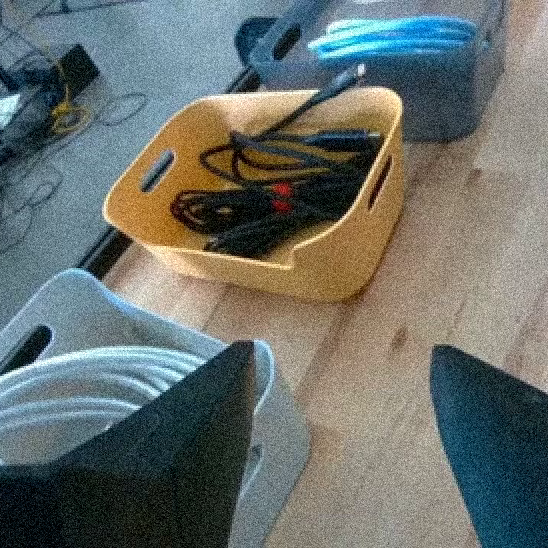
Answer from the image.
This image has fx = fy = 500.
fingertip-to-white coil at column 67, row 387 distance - 26.9 cm
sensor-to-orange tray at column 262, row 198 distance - 39.6 cm
